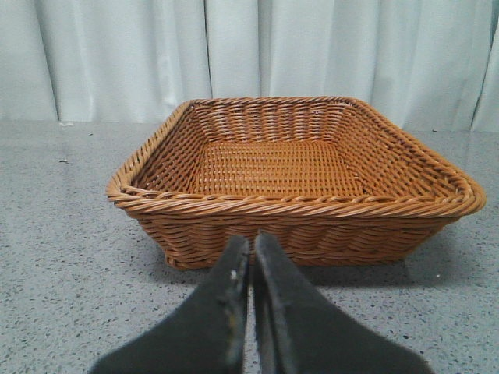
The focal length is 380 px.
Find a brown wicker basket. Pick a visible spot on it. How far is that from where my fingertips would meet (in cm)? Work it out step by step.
Where the fingertips would meet: at (248, 280), depth ≈ 11.6 cm
Brown wicker basket: at (317, 171), depth ≈ 42.1 cm
Forward = object depth − fingertip depth = 42.1 − 11.6 = 30.5 cm
Right of the fingertips ≈ 7.5 cm
Down from the fingertips ≈ -3.3 cm
Distance = √(forward² + right² + down²) = √(30.5² + 7.5² + (-3.3)²) = 31.6 cm
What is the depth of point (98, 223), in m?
0.341
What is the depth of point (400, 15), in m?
0.606
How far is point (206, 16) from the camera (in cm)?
61.2
